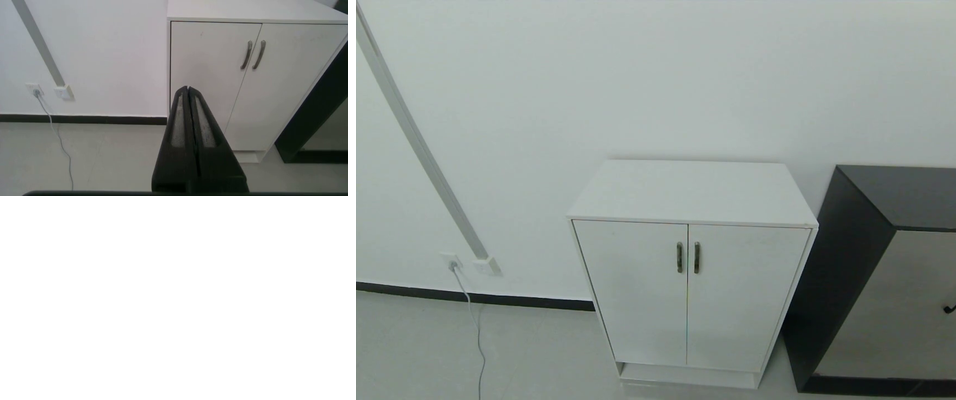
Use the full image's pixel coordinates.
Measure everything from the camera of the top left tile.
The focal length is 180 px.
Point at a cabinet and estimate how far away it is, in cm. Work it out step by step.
Location: (217, 71)
Edge pixels: (168, 81), (316, 81)
Size in the image = 316 - 168 = 148 px
Real size ≈ 53.0 cm
Depth = focal length * real size / size in the image = 180 * 53.0 / 148 = 64.5 cm
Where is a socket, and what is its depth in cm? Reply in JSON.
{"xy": [34, 90], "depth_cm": 103.5}
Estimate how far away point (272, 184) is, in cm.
99.6
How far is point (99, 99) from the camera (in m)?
1.089
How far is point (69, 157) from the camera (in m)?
1.060
